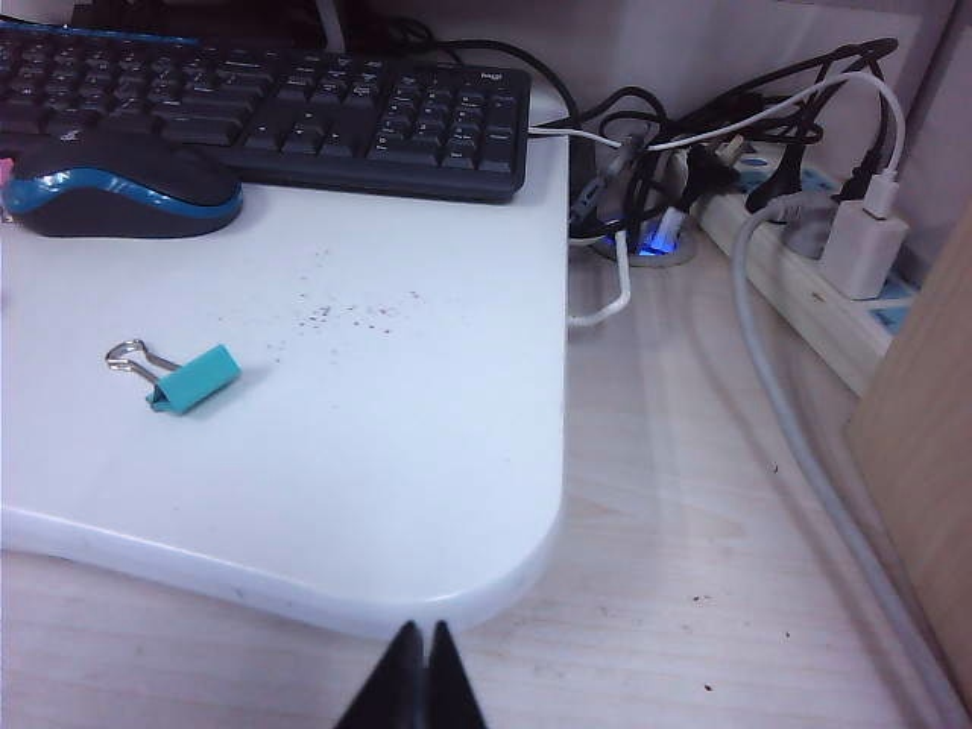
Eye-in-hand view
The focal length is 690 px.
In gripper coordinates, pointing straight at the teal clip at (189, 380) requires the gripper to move down.
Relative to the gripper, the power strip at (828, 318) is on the right.
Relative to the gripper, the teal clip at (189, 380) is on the left.
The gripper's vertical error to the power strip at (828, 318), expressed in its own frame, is 8.6 cm down.
